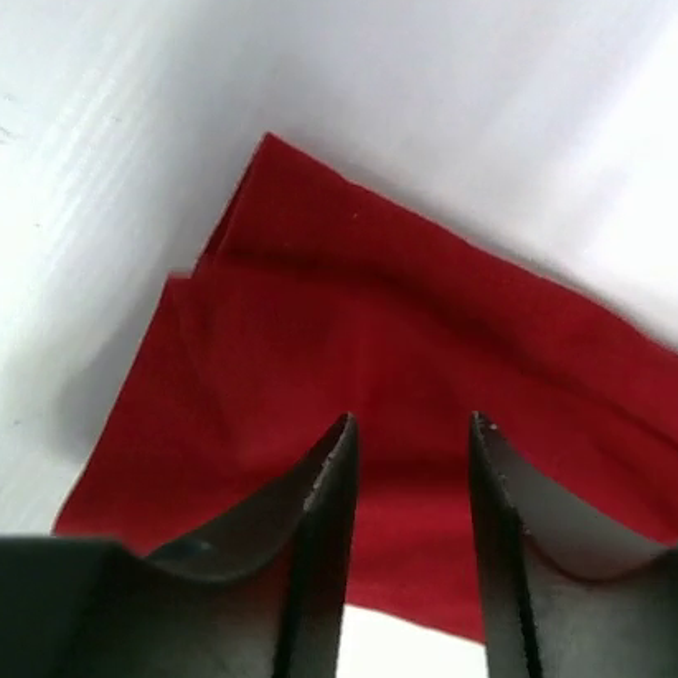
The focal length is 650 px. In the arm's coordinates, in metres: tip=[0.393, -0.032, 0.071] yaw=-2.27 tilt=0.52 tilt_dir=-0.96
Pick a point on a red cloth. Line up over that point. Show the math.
Red cloth: at (325, 304)
Spot straight below the gripper: (385, 342)
Gap right in the image ≈ -0.017 m
Gap up in the image ≈ 0.013 m
Image right, in the arm's axes = (cos(yaw), sin(yaw)) = (cos(-2.27), sin(-2.27)) = (-0.644, -0.765)
Image up, in the arm's axes = (-sin(yaw), cos(yaw)) = (0.765, -0.644)
Move = gap right × image right + gap up × image up = -0.017 × (-0.644, -0.765) + 0.013 × (0.765, -0.644) = (0.021, 0.005) m
New position = tip + move = (0.393, -0.032) + (0.021, 0.005) = (0.414, -0.027) m
Distance to move = √(0.021² + 0.005²) = 0.022 m
Already lined up (within 0.02 m)? 0.022 ≥ 0.02, so no
